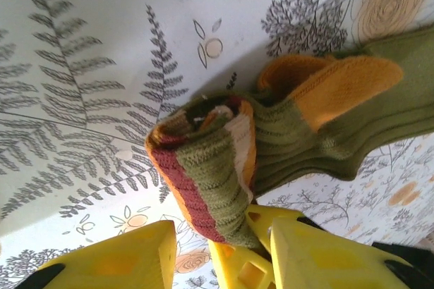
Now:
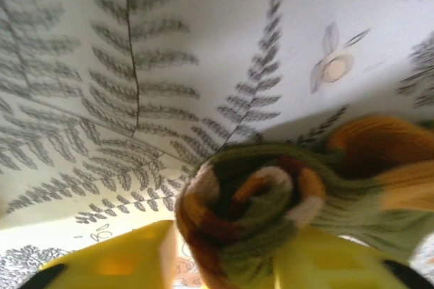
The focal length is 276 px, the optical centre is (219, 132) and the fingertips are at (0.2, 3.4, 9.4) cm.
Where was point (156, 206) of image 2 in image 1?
[123, 188]
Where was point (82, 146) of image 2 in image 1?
[50, 144]
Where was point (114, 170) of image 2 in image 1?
[80, 160]
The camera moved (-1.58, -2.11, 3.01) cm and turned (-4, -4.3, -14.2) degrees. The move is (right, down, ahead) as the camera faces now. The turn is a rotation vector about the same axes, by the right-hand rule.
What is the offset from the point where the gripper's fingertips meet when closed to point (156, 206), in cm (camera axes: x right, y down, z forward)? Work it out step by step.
Match in image 1: (123, 188)
Lens distortion: small
With the camera's turn undone = (123, 188) rotated by (4, 4.3, 14.2) degrees = (138, 145)
Disparity in y = 145 − 206 = -61 px
Pixels from centre = 145 − 132 = 13 px
Depth = (focal length × move down − pixels from centre × move ahead) ÷ disparity = (276 × (-2.11) − 13 × 3.01) ÷ (-61) = (-582.36 − 39.13) ÷ (-61) = -621.49 ÷ (-61) = 10.2 cm
Right of the camera = (x − centre x) × depth ÷ focal length = (156 − 219) × 10.2 ÷ 276 = -2.3 cm
Down from the camera = (y − centre y) × depth ÷ focal length = (206 − 132) × 10.2 ÷ 276 = 2.7 cm
From the fingertips = (right, down, depth) − fingertips = (-2.3, 2.7, 10.2) − (0.2, 3.4, 9.4) = (-2.5, -0.7, 0.8) cm
Would the fingertips close on that exact spot? maybe
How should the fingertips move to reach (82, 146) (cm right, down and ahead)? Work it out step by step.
Match in image 1: (50, 144)
Lens distortion: small
With the camera's turn undone = (50, 144) rotated by (4, 4.3, 14.2) degrees = (81, 87)
Disparity in y = 87 − 146 = -59 px
Pixels from centre = 87 − 132 = -45 px
Depth = (focal length × move down − pixels from centre × move ahead) ÷ disparity = (276 × (-2.11) − (-45) × 3.01) ÷ (-59) = (-582.36 − (-135.45)) ÷ (-59) = -446.91 ÷ (-59) = 7.6 cm
Right of the camera = (x − centre x) × depth ÷ focal length = (82 − 219) × 7.6 ÷ 276 = -3.8 cm
Down from the camera = (y − centre y) × depth ÷ focal length = (146 − 132) × 7.6 ÷ 276 = 0.4 cm
From the fingertips = (right, down, depth) − fingertips = (-3.8, 0.4, 7.6) − (0.2, 3.4, 9.4) = (-4.0, -3.0, -1.8) cm
Would the fingertips close on that exact spot? no
